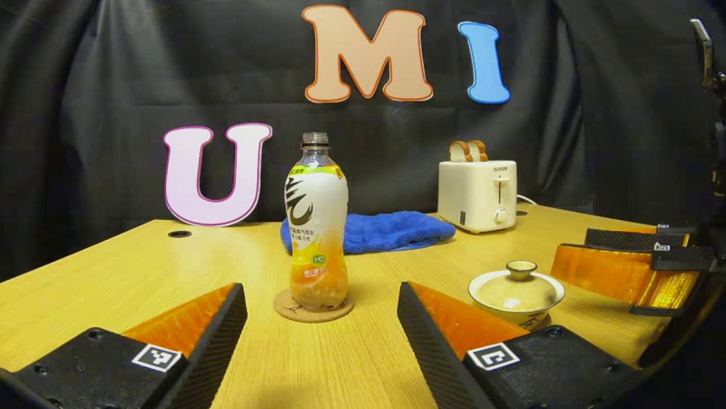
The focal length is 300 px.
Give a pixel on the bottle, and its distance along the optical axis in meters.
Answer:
(316, 223), 0.262 meters

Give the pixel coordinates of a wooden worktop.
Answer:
[105, 284]

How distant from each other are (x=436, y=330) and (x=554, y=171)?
892 mm

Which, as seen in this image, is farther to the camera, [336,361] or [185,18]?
[185,18]

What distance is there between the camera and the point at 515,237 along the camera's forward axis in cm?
51.6

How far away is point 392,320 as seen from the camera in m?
0.277

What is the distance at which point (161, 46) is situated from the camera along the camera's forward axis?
20.73 inches

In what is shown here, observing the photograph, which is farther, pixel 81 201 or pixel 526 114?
pixel 526 114

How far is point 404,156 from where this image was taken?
0.739 metres

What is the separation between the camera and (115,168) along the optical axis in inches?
22.03

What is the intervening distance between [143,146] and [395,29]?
76.7cm

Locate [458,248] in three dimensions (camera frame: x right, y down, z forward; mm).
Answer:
(170, 92, 493)

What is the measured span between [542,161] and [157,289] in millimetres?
1000

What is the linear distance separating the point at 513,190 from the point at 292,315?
0.484 m

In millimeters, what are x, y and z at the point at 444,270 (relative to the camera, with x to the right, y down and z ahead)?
(119, 110, 401)

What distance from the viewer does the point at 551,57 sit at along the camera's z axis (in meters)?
0.689

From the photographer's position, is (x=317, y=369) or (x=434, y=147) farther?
(x=434, y=147)

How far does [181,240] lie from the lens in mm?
510

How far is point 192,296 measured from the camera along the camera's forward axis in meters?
0.294
